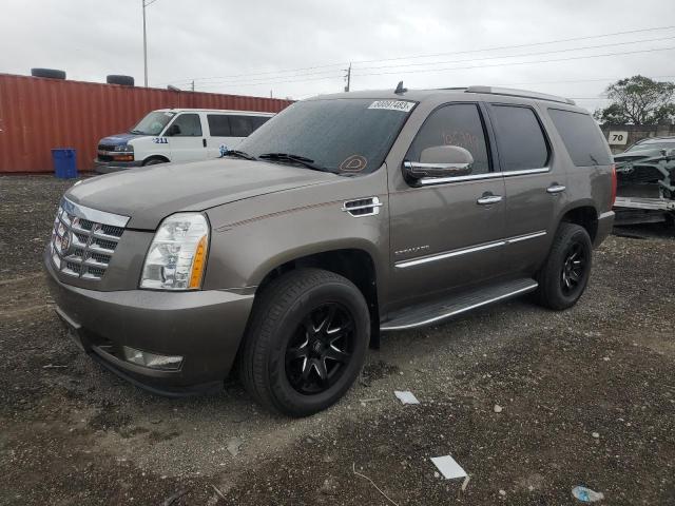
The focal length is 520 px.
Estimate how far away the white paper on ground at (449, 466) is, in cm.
255.5
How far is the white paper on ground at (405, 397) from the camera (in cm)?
319.8
